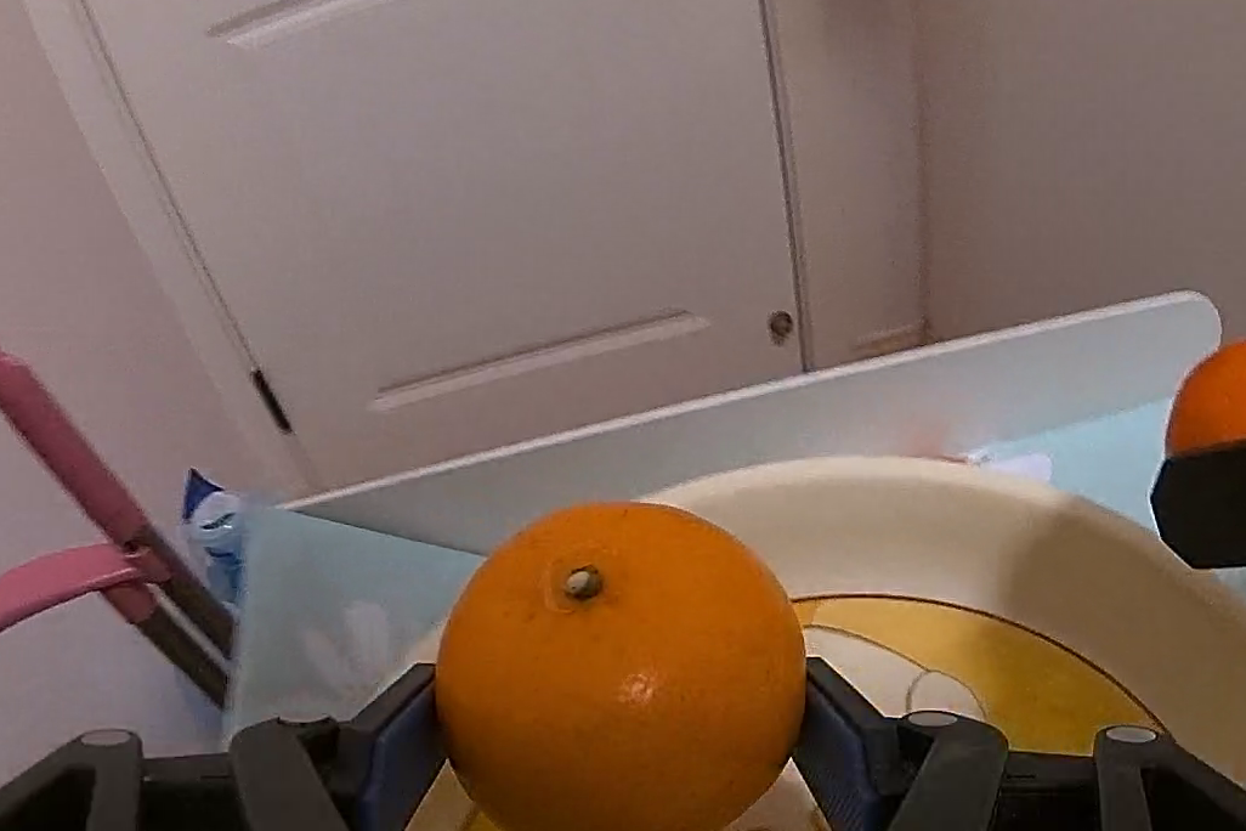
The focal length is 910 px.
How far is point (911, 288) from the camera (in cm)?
128.4
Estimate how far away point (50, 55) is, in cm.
83.6
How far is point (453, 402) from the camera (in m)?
1.302
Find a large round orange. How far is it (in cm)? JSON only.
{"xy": [619, 667], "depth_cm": 12.1}
